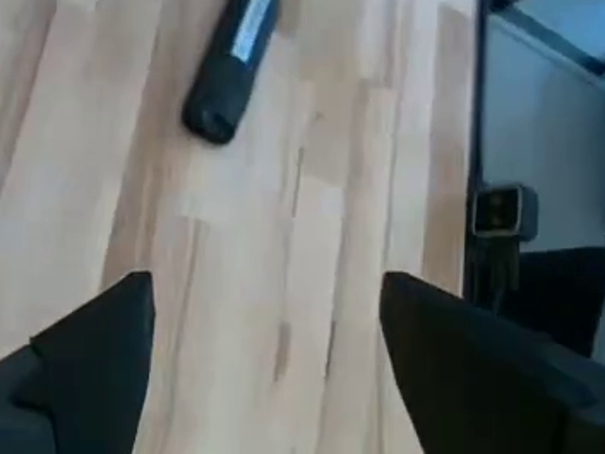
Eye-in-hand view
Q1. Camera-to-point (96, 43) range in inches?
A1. 13.8 inches

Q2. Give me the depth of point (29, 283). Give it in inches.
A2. 12.1 inches

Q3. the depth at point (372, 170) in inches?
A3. 19.2 inches

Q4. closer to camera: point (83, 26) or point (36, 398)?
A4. point (36, 398)

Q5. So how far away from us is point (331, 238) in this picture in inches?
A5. 17.6 inches

